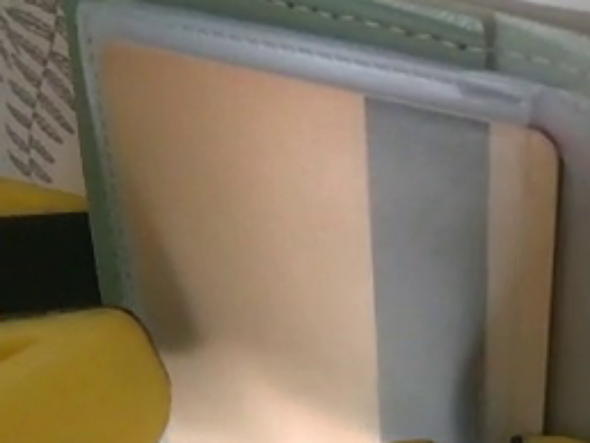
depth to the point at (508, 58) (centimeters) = 7.6
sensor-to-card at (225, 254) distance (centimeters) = 10.5
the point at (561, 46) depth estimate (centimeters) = 7.2
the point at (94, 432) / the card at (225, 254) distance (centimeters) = 2.3
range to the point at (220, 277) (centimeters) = 10.8
